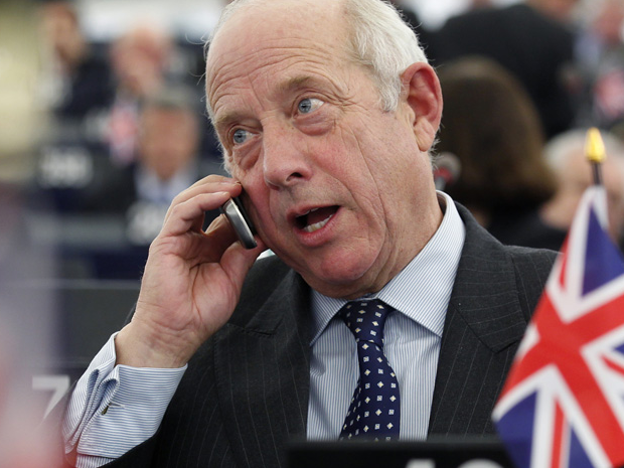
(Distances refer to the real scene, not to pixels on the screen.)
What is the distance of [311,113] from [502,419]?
3.96ft

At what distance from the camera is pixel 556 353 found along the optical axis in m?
2.59

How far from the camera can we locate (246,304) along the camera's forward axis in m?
4.11

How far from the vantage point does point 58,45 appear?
1571 centimetres

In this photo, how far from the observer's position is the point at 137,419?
3584mm

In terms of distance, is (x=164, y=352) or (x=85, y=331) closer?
(x=164, y=352)

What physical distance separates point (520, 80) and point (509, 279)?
21.1 ft

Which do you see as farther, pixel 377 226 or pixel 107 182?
pixel 107 182

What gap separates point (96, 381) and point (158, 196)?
8257 millimetres

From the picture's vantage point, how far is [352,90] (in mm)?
3672

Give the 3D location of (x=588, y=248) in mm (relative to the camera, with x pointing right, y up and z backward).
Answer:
(292, -15, -2646)

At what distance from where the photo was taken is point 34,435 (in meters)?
3.37

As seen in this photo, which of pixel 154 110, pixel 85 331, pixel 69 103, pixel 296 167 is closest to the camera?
pixel 296 167

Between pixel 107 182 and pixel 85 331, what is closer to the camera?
pixel 85 331

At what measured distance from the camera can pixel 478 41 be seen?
10047 mm

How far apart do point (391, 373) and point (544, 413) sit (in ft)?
3.62

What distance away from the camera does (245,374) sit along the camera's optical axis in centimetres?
382

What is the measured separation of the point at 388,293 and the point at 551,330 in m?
1.19

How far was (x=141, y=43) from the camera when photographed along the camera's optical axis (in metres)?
14.6

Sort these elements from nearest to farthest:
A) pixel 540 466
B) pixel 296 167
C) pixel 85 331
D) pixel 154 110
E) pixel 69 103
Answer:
pixel 540 466 → pixel 296 167 → pixel 85 331 → pixel 154 110 → pixel 69 103

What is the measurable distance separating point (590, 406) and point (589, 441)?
0.14ft

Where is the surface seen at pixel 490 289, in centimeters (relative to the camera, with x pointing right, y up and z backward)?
(27, -8, -372)

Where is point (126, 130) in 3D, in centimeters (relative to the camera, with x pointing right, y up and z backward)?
(-108, 60, -1455)
